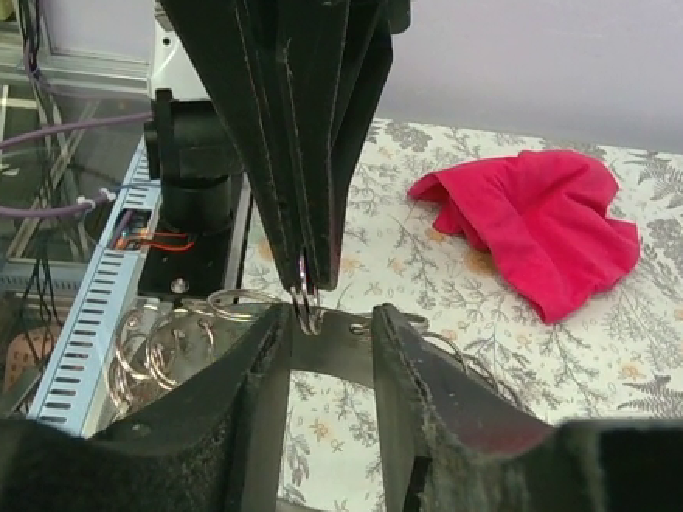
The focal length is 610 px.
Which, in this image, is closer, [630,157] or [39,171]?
[39,171]

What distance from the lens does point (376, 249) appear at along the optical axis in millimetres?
599

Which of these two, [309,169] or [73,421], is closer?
[309,169]

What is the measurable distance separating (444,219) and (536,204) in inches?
3.63

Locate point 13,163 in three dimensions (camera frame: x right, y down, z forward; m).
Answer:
(-0.343, -0.097, 0.625)

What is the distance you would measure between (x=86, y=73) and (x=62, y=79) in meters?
0.031

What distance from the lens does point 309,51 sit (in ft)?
0.432

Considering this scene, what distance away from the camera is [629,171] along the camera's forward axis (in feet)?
2.506

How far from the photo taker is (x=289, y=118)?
0.462 ft

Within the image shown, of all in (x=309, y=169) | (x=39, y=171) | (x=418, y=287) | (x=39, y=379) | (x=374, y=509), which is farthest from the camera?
(x=39, y=171)

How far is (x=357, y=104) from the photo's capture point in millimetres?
177

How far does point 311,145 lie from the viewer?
14.4cm

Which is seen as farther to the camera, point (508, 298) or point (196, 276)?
point (508, 298)

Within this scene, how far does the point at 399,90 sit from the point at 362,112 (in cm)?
67.2

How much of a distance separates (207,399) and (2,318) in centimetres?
47.1

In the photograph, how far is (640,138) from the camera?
87.7cm

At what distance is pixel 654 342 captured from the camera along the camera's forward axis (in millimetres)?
563

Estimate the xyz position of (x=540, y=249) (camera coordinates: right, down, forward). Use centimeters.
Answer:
(19.2, -0.7, 58.7)

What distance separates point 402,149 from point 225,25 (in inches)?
24.10

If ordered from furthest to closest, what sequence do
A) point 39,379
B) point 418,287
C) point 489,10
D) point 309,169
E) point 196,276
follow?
1. point 489,10
2. point 418,287
3. point 196,276
4. point 39,379
5. point 309,169

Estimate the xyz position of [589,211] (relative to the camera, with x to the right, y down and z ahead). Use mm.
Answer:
(247, -44, 606)

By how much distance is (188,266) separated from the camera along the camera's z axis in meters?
0.536

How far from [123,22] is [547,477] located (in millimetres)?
831
